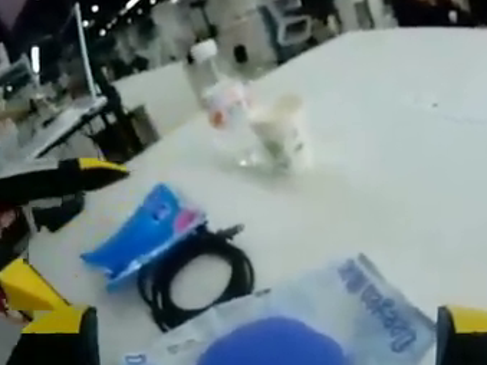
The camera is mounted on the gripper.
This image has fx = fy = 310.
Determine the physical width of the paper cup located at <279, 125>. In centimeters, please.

about 5.7 cm

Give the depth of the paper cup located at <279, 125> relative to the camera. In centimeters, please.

about 32.7 cm

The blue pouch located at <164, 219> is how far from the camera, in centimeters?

about 32.2 cm

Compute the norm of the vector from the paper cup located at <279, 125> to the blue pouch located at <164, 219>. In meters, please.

about 0.162 m

